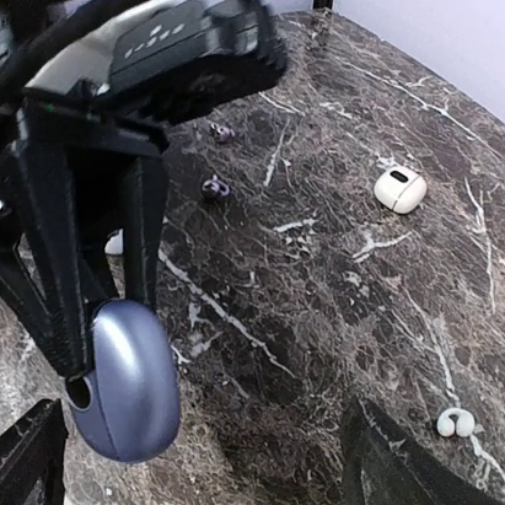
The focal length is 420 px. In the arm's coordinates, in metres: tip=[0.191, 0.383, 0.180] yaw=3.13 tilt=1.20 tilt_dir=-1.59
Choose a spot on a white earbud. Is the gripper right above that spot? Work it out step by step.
White earbud: at (463, 428)
Going straight down, the gripper lands at: (201, 490)
Gap right in the image ≈ 0.178 m
Gap up in the image ≈ 0.018 m
Image right, in the arm's axes = (cos(yaw), sin(yaw)) = (cos(3.13), sin(3.13)) = (-1.000, 0.012)
Image up, in the arm's axes = (-sin(yaw), cos(yaw)) = (-0.012, -1.000)
Move = gap right · image right + gap up · image up = 0.178 · (-1.000, 0.012) + 0.018 · (-0.012, -1.000) = (-0.178, -0.016) m
New position = tip + move = (0.191, 0.383) + (-0.178, -0.016) = (0.013, 0.367) m
Length of the move = √((-0.178)² + (-0.016)²) = 0.179 m
Lined up (within 0.02 m)? 0.179 ≥ 0.02, so no
